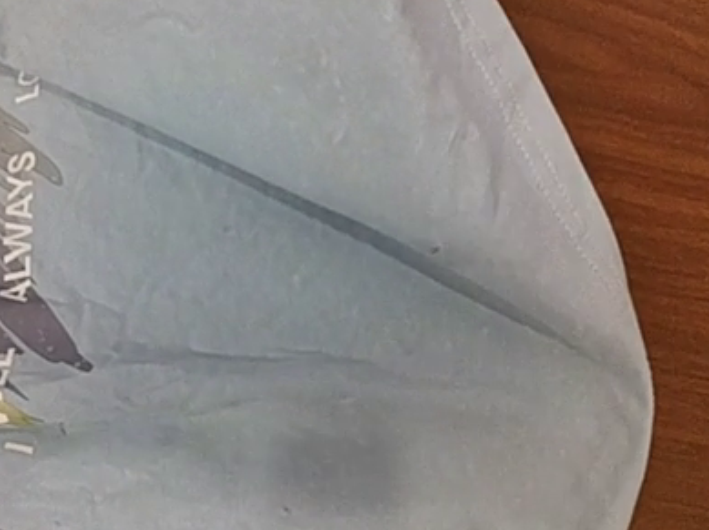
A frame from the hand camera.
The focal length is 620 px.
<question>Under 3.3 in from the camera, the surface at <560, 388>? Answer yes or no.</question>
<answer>No.</answer>
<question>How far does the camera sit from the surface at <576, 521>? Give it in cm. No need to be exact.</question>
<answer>Its depth is about 18 cm.</answer>
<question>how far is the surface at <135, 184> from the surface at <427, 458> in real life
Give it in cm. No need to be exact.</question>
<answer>~14 cm</answer>
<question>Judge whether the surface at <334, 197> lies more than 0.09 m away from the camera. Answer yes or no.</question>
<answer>Yes.</answer>
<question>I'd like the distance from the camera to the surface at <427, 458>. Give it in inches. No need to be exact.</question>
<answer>About 7 in from the camera.</answer>
